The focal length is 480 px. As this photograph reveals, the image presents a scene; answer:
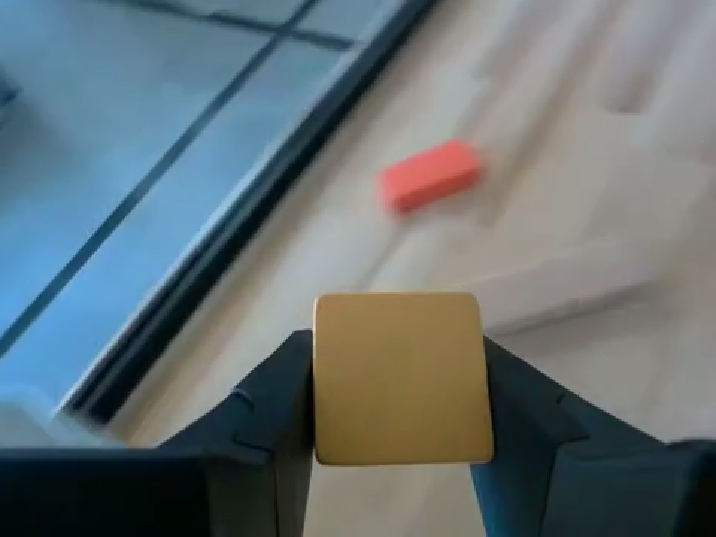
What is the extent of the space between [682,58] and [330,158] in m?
0.24

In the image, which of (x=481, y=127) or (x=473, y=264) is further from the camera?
(x=481, y=127)

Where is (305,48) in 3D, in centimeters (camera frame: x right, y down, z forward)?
(-21.4, -88.0, 193.0)

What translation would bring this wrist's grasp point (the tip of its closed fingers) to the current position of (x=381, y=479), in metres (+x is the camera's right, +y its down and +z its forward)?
(0.004, 0.084, 0.128)

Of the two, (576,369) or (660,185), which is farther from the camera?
(660,185)

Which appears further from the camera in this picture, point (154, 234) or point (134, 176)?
point (134, 176)

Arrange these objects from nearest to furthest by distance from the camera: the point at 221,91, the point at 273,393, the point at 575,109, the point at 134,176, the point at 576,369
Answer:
the point at 273,393 → the point at 576,369 → the point at 575,109 → the point at 134,176 → the point at 221,91

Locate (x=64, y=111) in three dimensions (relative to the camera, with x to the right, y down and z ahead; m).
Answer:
(-1.381, -0.740, 2.221)

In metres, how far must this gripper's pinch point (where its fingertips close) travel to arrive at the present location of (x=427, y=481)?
0.15

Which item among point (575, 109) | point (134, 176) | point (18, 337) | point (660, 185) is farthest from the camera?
point (134, 176)

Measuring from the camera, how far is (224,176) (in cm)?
167.0

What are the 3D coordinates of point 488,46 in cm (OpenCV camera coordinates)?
(9.9, -16.8, 37.0)

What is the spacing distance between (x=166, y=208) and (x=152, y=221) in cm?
6.5

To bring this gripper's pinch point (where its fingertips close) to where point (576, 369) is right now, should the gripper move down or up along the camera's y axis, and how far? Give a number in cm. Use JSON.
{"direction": "down", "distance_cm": 2.9}

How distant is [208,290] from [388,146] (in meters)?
0.16

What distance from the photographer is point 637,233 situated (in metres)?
0.27

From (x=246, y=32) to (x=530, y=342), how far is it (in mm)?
2225

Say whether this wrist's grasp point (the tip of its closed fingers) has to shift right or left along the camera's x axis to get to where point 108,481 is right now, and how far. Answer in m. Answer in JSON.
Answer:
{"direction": "left", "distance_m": 0.025}

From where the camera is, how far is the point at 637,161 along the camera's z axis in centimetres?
28.7

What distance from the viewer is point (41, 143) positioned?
213.8 cm

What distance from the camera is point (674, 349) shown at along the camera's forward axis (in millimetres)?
232

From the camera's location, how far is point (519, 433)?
2.84 inches

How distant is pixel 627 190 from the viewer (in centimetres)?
28.0

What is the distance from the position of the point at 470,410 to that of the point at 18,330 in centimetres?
191.2

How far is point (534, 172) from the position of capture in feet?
0.99

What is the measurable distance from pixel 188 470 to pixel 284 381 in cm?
4.3

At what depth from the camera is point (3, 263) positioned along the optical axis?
1785mm
